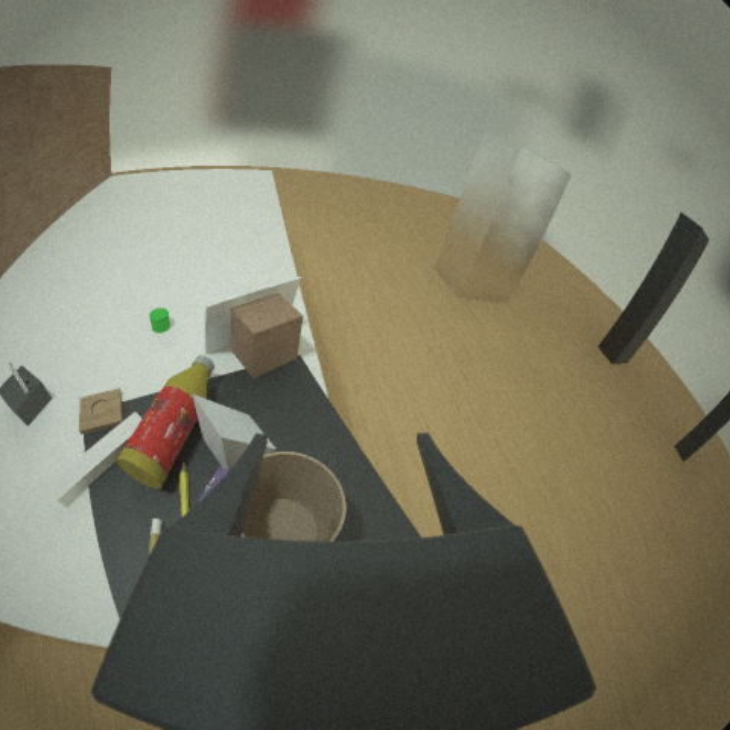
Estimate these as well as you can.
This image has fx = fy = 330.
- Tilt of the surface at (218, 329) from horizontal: 78 deg
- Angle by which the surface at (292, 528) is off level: 0 deg
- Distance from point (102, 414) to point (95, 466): 8.4 cm
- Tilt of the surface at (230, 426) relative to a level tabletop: 53 deg
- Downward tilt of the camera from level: 43 deg
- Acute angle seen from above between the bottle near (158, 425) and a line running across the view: 82 deg
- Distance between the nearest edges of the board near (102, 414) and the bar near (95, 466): 1.2 cm
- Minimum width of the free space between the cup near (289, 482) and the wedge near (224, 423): 3.9 cm
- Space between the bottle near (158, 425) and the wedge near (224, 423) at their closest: 1.1 cm
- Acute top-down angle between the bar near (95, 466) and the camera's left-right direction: 61 deg
